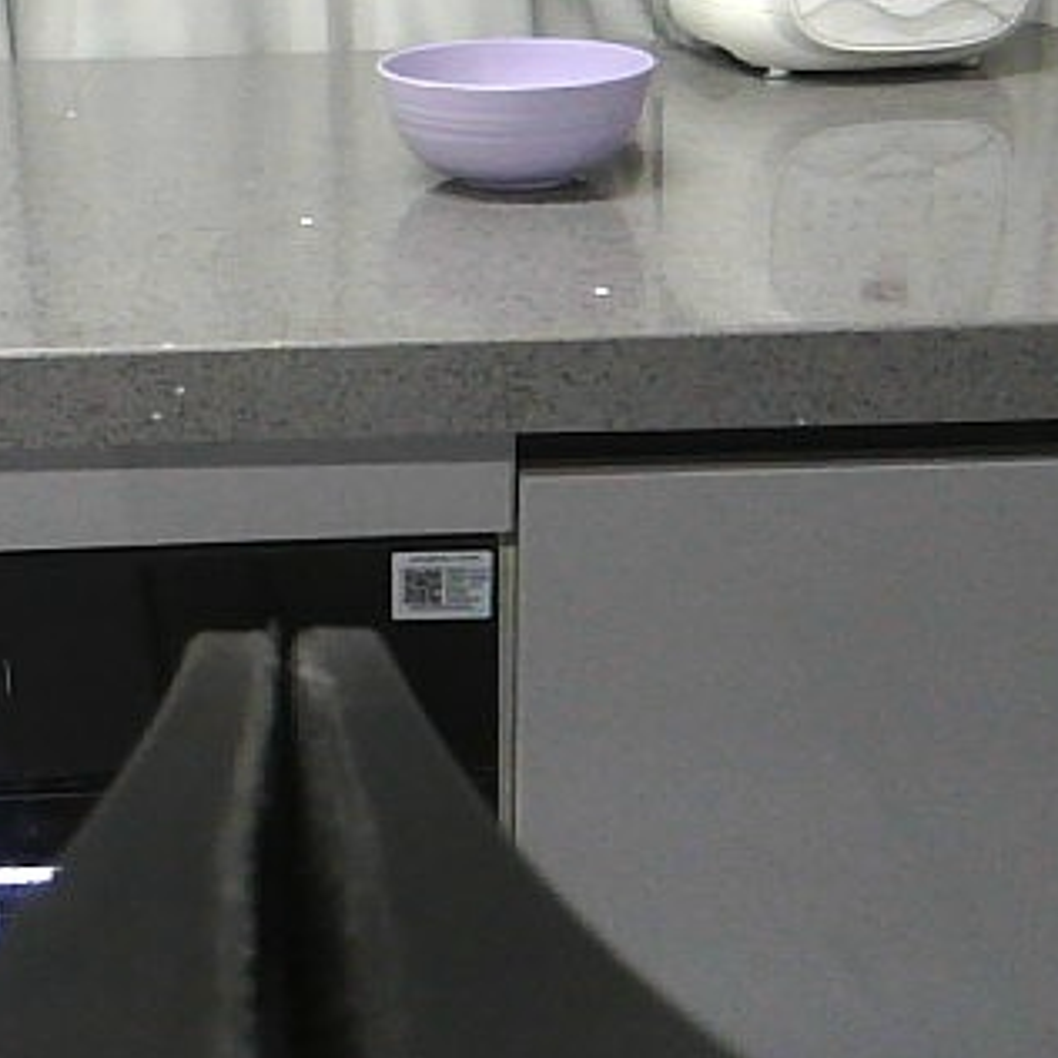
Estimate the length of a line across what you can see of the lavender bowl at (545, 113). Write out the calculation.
Physical span ≈ 11.6 cm
Edge pixels: (393, 113), (641, 113)
Span in the image = 641 - 393 = 248 px
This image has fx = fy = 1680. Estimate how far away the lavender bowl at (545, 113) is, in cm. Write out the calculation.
Distance = focal length * physical span / span in the image = 1680 * 11.6 / 248 = 78.6 cm
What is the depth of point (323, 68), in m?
1.163
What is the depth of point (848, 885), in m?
0.716
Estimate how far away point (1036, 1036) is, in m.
0.744
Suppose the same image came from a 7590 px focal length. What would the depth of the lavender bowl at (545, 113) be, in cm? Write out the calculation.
Distance = focal length * physical span / span in the image = 7590 * 11.6 / 248 = 355.0 cm
